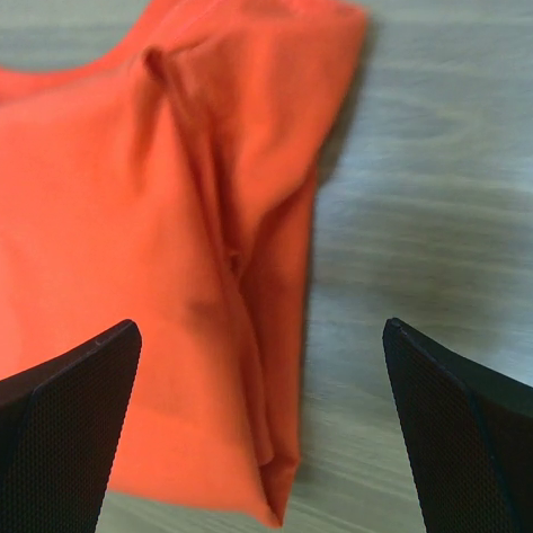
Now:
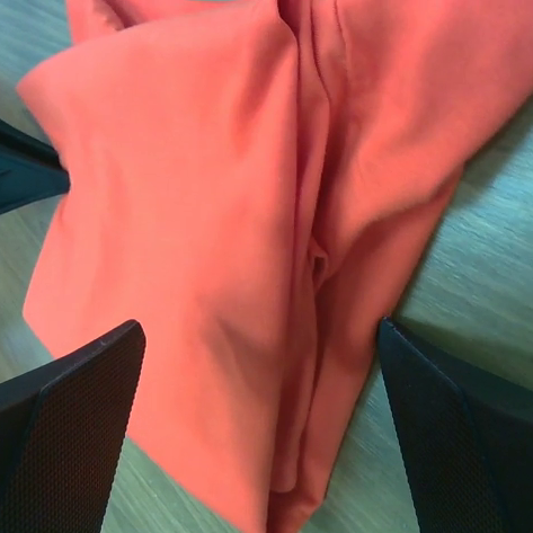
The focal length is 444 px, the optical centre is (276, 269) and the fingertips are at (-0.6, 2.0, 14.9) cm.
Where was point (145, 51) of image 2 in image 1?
[21, 128]
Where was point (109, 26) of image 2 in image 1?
out of view
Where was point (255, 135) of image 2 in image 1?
[152, 171]
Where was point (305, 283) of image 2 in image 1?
[229, 279]
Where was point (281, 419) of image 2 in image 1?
[247, 398]
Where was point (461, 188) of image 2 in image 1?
[321, 171]
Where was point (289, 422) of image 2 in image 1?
[253, 400]
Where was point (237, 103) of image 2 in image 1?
[128, 150]
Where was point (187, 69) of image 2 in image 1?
[73, 131]
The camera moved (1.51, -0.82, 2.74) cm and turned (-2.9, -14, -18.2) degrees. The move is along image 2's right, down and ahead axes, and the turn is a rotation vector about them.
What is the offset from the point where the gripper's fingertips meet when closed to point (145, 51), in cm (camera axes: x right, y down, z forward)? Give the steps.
Match in image 1: (21, 128)
Lens distortion: small
Without the rotation = (21, 128) rotated by (2.9, 14, 18.2) degrees = (199, 65)
Shift in x = 199 - 145 = 54 px
Pixels from centre = 199 - 276 = -77 px
Depth = (focal length * move right - pixels from centre * move ahead) / shift = (444 * 1.51 - (-77) * 2.74) / 54 = (670.44 - (-210.98)) / 54 = 881.42 / 54 = 16.3 cm
Right of the camera = (x - centre x) * depth / focal length = (145 - 276) * 16.3 / 444 = -4.8 cm
Down from the camera = (y - centre y) * depth / focal length = (51 - 269) * 16.3 / 444 = -8.0 cm
From the fingertips = (right, down, depth) - fingertips = (-4.8, -8.0, 16.3) - (-0.6, 2.0, 14.9) = (-4.2, -10.0, 1.4) cm
Between the fingers? no
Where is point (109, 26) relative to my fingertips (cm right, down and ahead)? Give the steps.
Match in image 1: out of view, so can't triangulate
Estimated depth ~ 20.6 cm
Right of the camera ~ -7.9 cm
Down from the camera ~ -11.4 cm
From the fingertips = (right, down, depth) - fingertips = (-7.9, -11.4, 20.6) - (-0.6, 2.0, 14.9) = (-7.3, -13.4, 5.7) cm
Between the fingers? no
